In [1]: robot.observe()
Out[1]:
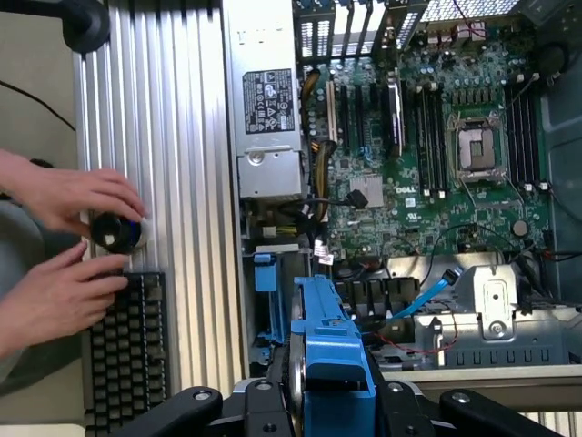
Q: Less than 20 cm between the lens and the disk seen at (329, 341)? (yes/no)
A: yes
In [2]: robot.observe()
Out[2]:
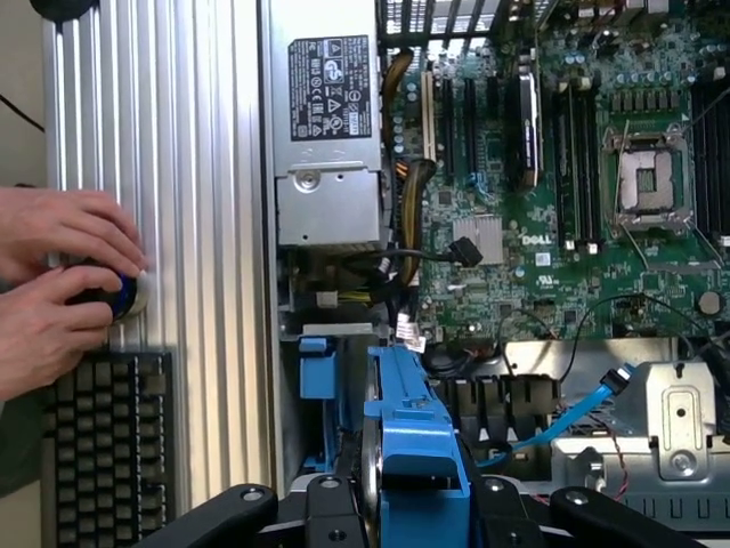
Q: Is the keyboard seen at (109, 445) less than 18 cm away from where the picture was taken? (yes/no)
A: no
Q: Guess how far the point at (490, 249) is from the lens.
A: It's roughly 40.8 cm from the lens.
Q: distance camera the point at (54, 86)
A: That's 46.8 cm.
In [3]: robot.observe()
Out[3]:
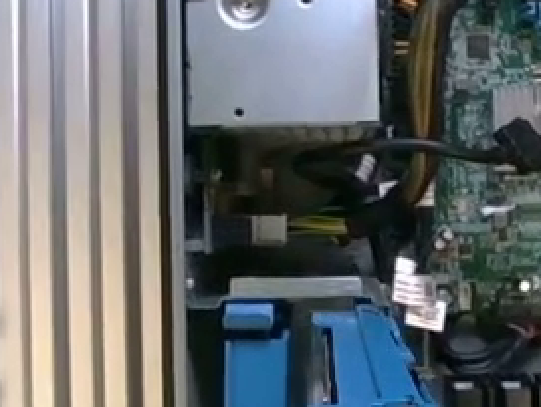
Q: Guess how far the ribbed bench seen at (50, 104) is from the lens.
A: It's about 43.8 cm away.
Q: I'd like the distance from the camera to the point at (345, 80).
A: Roughly 25.4 cm.
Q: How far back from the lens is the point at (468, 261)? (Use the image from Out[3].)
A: Roughly 39.7 cm.
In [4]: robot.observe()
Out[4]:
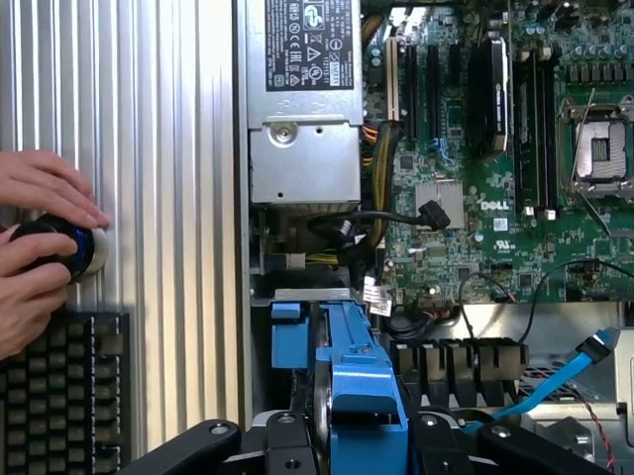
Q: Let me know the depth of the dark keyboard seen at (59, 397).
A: Estimated at 35.9 cm.
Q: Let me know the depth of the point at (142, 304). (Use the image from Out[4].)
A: About 39.5 cm.
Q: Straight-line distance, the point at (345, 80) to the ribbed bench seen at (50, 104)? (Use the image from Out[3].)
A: Around 23.5 cm.
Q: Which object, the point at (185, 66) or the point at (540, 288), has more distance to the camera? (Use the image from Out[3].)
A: It's the point at (540, 288).
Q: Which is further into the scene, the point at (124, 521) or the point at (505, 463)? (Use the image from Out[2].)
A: the point at (124, 521)
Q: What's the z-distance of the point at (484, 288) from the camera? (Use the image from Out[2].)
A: Looks like 41.8 cm.
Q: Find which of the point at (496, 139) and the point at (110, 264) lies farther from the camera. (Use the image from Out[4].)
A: The point at (110, 264) is the farther one.
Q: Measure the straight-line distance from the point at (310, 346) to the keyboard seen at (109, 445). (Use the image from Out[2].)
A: 28.0 cm
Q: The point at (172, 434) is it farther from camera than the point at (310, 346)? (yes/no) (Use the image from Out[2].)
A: yes
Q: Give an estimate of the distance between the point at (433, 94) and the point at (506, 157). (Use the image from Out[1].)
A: It comes to 13.4 cm.
